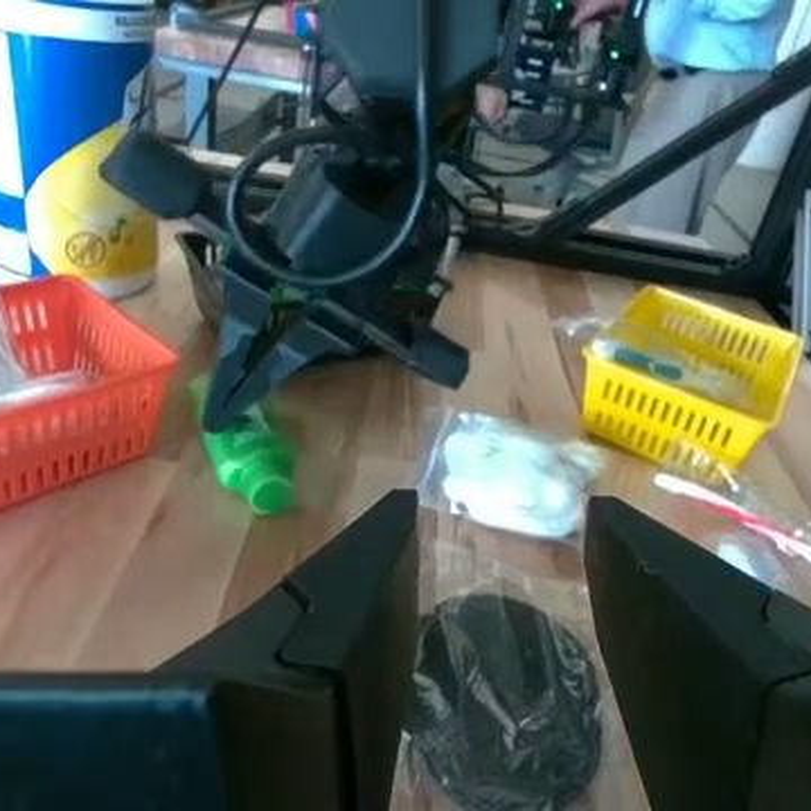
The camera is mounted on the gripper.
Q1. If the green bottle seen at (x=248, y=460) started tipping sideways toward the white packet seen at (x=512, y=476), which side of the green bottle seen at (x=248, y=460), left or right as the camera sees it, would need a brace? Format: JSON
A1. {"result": "right"}

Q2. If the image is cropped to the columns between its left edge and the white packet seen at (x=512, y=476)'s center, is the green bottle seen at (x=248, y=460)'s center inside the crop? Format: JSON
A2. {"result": "yes"}

